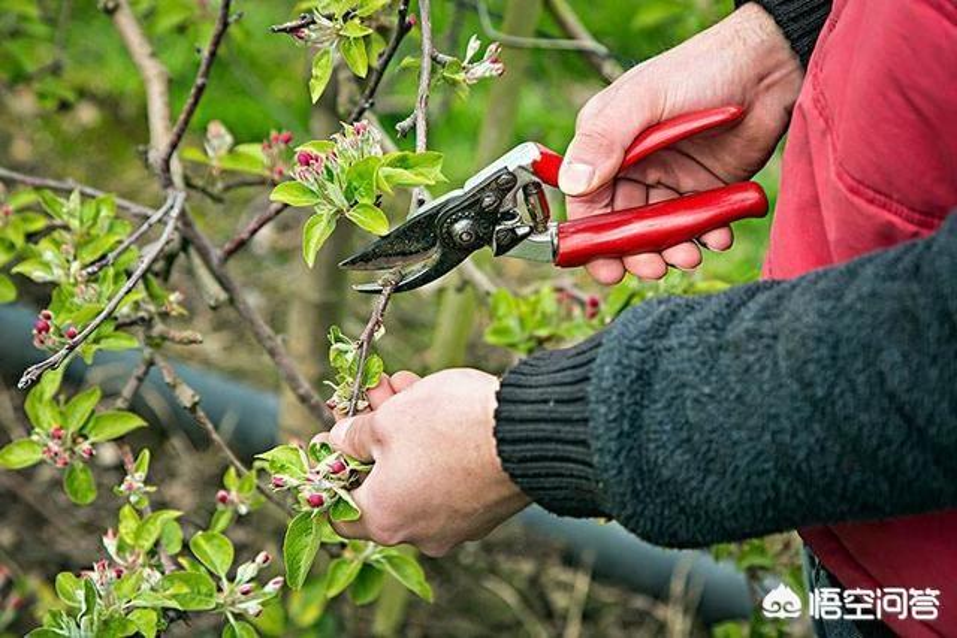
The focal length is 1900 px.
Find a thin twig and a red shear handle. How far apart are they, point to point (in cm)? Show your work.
Thin twig: at (111, 304), depth ≈ 95.1 cm
Red shear handle: at (657, 224), depth ≈ 99.2 cm
Offset in the image plane ≈ 28.0 cm
Depth offset = 99.2 − 95.1 = 4.1 cm
Distance = √(offset in the image plane² + depth offset²) = √(28.0² + 4.1²) = 28.3 cm
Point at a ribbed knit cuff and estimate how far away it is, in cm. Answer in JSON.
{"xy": [551, 429], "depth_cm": 81.6}
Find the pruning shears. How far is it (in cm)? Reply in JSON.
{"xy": [528, 217], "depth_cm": 99.9}
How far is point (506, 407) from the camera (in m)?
0.833
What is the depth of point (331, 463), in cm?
87.4
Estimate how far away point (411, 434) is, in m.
0.854
